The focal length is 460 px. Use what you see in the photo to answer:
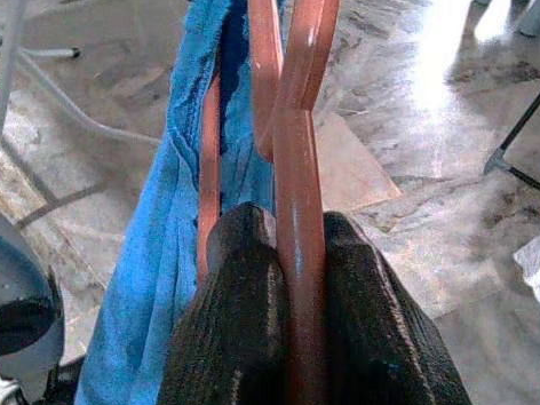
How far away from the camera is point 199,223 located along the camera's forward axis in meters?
0.127

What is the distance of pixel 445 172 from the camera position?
120.4 centimetres

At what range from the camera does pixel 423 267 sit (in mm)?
996

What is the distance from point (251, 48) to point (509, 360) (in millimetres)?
964

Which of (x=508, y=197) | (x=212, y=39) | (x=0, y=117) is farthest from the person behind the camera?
(x=508, y=197)

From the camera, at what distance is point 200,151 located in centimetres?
14.0

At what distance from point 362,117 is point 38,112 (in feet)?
2.760

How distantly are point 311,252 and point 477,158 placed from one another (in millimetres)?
1312

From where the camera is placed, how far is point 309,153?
80 mm

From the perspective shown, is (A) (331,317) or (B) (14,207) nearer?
(A) (331,317)

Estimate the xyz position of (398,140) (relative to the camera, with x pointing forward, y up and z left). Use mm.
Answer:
(1257, 166, -344)

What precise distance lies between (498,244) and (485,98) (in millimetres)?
578

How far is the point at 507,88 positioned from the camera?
150.8 centimetres

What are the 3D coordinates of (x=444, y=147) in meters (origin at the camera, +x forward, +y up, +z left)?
(1.268, 0.149, -0.471)

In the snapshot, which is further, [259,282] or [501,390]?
[501,390]

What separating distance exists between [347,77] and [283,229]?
4.625ft

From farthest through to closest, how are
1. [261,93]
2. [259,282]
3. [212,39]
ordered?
[212,39] > [261,93] > [259,282]

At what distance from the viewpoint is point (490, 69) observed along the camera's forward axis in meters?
1.572

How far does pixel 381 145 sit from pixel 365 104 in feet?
0.552

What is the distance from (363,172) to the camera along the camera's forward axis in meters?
1.153

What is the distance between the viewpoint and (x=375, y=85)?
1.408 m

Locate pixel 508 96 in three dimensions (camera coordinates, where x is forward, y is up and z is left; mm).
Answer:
(1480, 331, -748)

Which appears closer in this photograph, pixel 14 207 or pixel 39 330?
pixel 39 330
